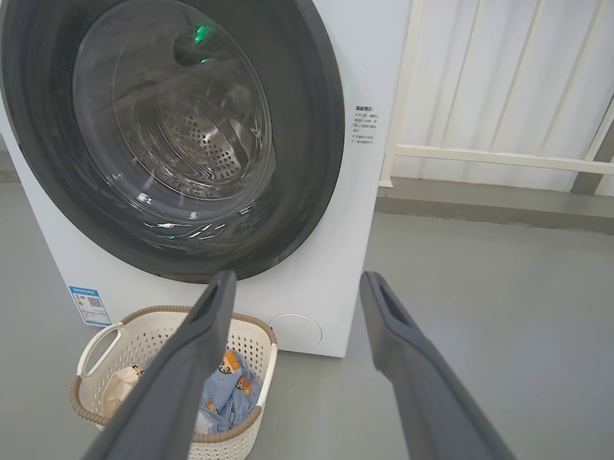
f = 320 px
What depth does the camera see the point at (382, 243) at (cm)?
Roughly 108.4 centimetres
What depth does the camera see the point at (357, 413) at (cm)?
Roughly 56.3 centimetres
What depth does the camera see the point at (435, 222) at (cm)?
Roughly 125.0 centimetres
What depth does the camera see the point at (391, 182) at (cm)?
Roughly 133.9 centimetres
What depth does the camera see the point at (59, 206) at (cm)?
Roughly 46.8 centimetres
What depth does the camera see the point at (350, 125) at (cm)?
Roughly 40.5 centimetres
